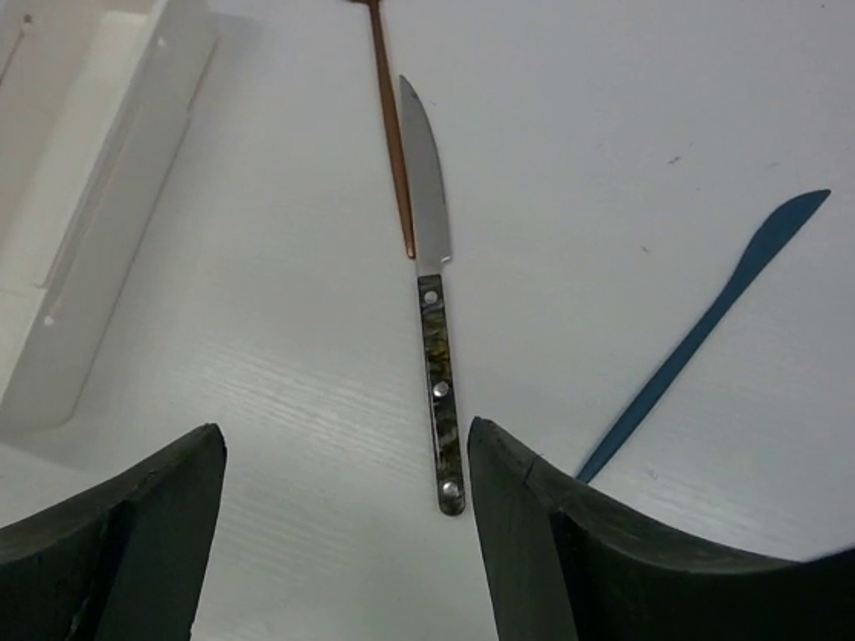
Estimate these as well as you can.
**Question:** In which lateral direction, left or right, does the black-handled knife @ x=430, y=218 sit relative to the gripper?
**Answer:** right

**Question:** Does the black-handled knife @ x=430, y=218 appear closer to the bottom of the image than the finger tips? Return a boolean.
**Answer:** false

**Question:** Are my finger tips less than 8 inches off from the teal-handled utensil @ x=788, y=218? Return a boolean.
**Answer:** false

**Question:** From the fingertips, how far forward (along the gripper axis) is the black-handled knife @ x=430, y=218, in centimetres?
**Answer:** approx. 17.2 centimetres

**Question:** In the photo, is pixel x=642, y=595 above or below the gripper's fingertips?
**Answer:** below

